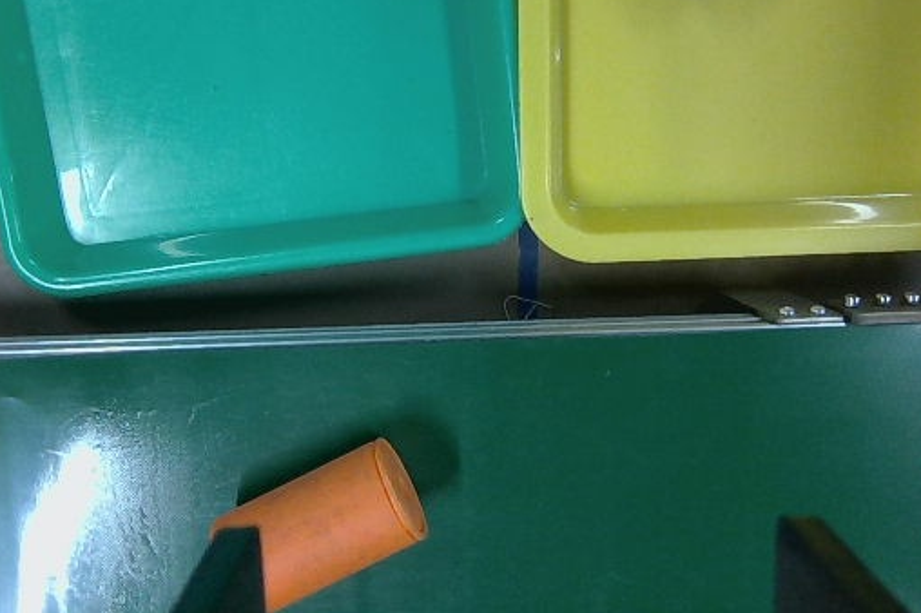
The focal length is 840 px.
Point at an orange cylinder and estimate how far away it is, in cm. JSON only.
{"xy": [349, 514], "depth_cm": 34.9}
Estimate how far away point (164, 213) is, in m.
0.416
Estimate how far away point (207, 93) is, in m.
0.408
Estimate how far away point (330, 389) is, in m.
0.366
